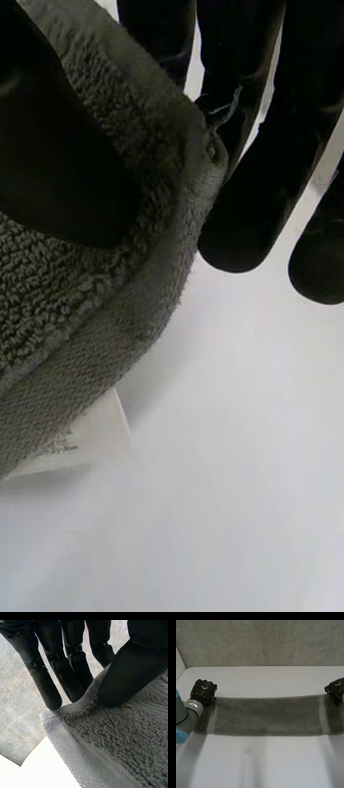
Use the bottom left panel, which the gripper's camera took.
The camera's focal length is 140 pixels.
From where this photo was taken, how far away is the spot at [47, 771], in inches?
Its depth is about 14 in.
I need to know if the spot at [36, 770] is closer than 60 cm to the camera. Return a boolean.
true
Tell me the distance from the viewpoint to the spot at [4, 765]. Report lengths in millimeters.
Close to 495 mm.
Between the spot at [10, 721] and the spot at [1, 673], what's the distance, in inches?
Approximately 7 in.
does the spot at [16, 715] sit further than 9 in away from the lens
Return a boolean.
true
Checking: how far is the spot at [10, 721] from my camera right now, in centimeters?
Roughly 53 cm.
